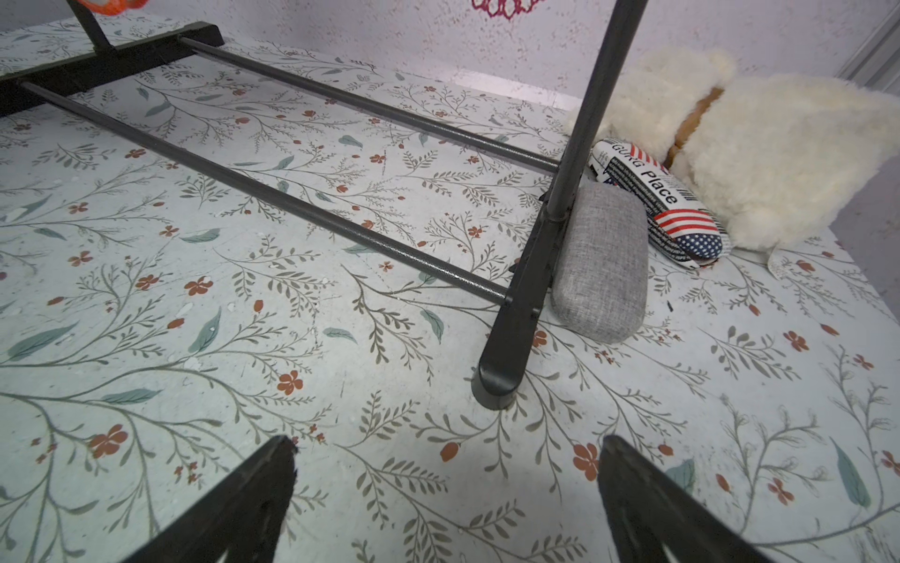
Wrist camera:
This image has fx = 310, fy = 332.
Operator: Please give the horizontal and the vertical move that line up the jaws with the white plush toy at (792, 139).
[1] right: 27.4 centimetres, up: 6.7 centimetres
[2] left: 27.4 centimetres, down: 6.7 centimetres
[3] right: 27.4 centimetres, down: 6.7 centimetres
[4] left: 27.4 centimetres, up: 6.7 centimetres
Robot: 1
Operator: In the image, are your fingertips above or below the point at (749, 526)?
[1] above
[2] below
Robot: 1
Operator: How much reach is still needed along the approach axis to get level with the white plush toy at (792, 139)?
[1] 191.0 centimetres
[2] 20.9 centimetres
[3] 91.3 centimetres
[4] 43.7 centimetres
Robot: 2
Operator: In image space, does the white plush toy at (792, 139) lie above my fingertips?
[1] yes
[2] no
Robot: 1
